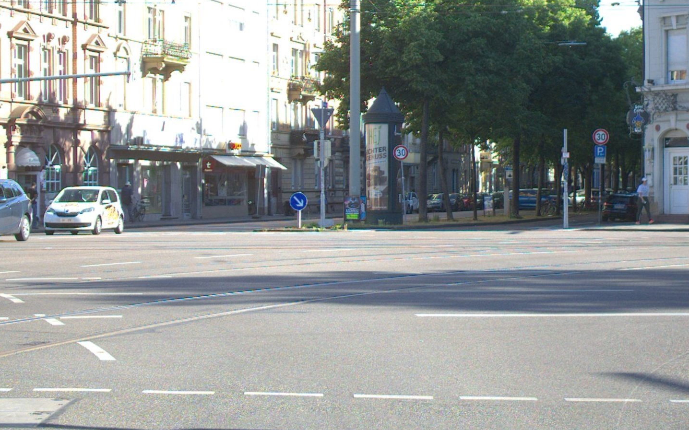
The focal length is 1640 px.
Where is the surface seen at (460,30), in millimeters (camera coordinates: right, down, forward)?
(4946, -7783, 69848)

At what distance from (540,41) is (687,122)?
11.7m

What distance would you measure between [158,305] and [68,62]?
55.1 metres

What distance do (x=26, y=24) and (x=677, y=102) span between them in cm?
2705

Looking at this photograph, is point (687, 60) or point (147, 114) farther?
point (147, 114)

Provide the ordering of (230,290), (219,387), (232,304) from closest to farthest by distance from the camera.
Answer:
(219,387) → (232,304) → (230,290)

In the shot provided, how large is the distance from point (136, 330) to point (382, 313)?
3.06m

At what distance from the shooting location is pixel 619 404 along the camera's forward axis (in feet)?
35.4

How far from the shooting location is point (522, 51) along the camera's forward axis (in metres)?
70.6

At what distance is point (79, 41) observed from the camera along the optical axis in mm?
72541

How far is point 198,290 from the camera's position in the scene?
2041 centimetres

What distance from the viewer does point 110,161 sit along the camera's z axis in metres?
76.2

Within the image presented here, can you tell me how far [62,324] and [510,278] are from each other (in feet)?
28.4

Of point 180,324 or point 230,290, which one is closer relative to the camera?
point 180,324

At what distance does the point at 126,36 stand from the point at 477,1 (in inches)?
657

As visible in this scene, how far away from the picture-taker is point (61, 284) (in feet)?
71.7

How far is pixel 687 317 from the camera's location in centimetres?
1714

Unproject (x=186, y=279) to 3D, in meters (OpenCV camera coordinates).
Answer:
(-2.14, 0.87, 22.23)

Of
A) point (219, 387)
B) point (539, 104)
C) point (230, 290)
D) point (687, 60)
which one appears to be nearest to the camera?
point (219, 387)

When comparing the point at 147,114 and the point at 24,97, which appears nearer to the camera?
the point at 24,97

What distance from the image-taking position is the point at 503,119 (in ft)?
261

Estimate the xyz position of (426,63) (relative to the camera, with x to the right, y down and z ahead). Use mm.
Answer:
(3357, -6207, 67438)

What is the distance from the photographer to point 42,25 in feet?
226
